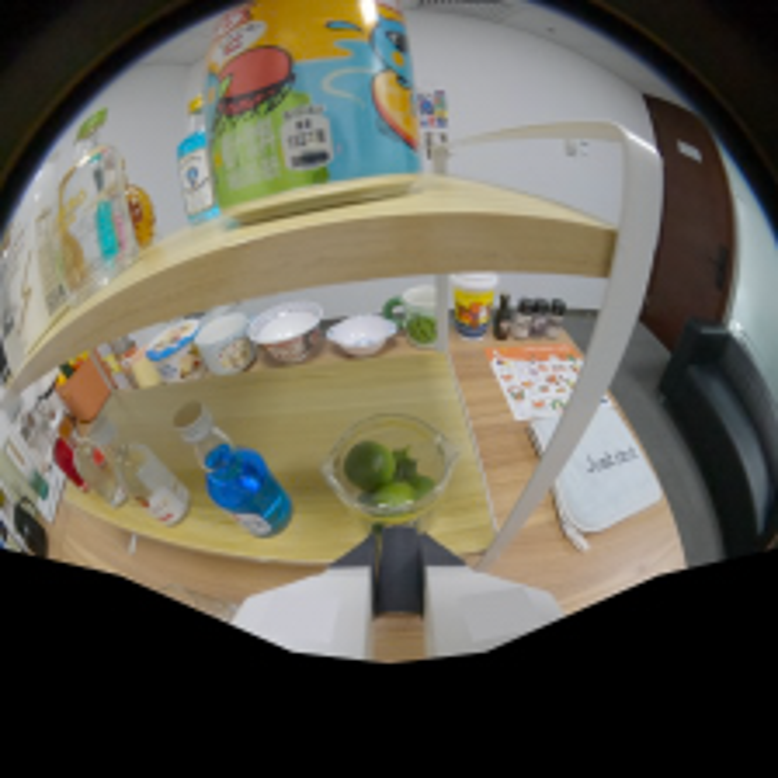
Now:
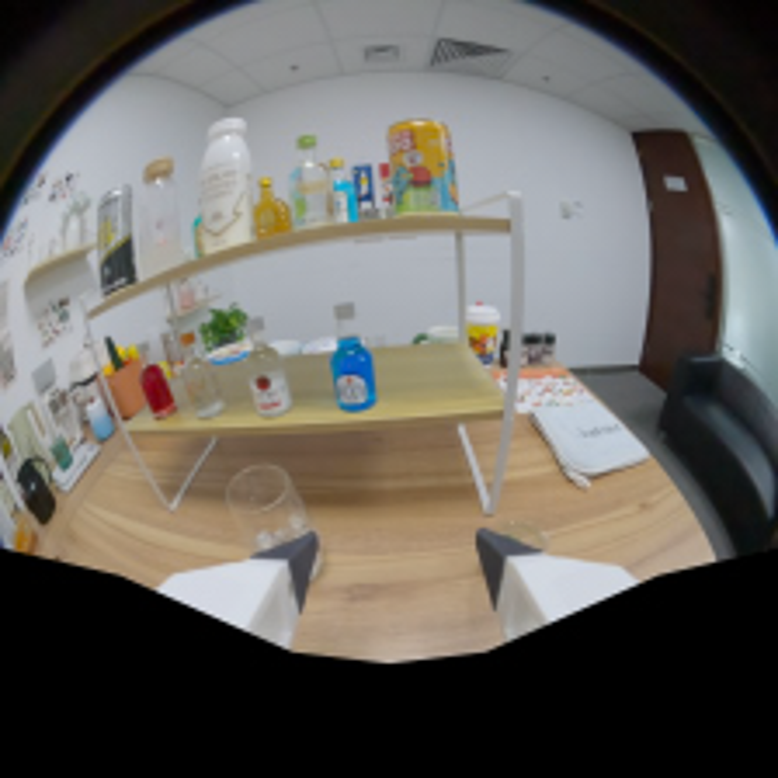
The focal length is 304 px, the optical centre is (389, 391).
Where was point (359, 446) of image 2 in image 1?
hidden
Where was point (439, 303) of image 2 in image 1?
hidden
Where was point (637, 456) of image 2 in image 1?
[648, 502]
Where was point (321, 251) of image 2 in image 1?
hidden
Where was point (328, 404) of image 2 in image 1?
hidden
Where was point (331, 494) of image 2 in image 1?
hidden
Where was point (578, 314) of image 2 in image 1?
hidden
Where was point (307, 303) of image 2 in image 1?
hidden
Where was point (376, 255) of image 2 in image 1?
hidden
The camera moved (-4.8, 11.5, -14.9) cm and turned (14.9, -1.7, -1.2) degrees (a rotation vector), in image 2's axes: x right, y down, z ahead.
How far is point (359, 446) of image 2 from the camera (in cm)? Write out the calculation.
Match in image 1: hidden, so can't triangulate
Depth by eye ≈ 50.1 cm
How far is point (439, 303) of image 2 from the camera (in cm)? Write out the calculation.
Match in image 1: hidden, so can't triangulate
Depth by eye ≈ 202.9 cm
